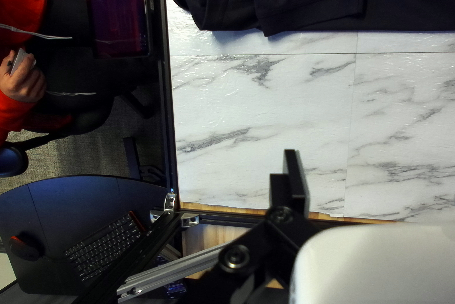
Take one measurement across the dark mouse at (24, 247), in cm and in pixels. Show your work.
Real size ≈ 6.6 cm
Endpoints: (20, 257), (30, 238)
Apparent size = √((30 - 20)² + (257 - 238)²) = 21 px
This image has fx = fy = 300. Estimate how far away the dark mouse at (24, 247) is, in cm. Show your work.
Distance from the camera = focal length × real size / apparent size = 300 × 6.6 / 21 = 94.3 cm
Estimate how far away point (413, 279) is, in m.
0.07
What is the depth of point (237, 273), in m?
0.09
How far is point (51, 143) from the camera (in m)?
1.61
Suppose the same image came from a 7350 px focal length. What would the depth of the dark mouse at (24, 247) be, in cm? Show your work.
Distance from the camera = focal length × real size / apparent size = 7350 × 6.6 / 21 = 2310.0 cm
